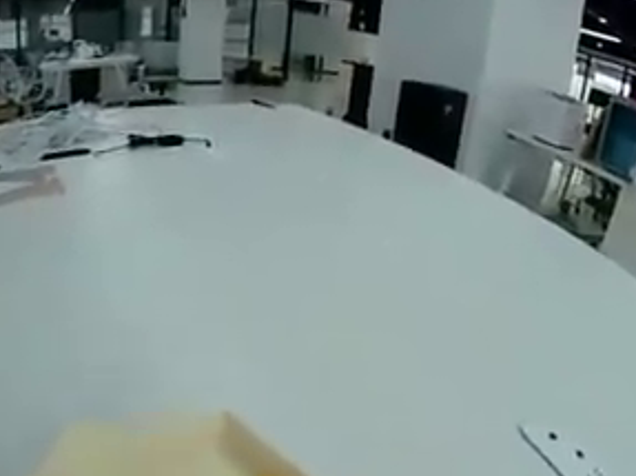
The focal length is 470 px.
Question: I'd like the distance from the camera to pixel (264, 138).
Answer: ~1291 mm

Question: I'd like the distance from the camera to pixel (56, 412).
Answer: ~325 mm

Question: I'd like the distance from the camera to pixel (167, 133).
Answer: ~1242 mm

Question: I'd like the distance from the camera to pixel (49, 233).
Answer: ~622 mm

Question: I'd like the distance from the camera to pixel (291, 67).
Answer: ~6602 mm

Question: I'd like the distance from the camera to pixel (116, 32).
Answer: ~6023 mm

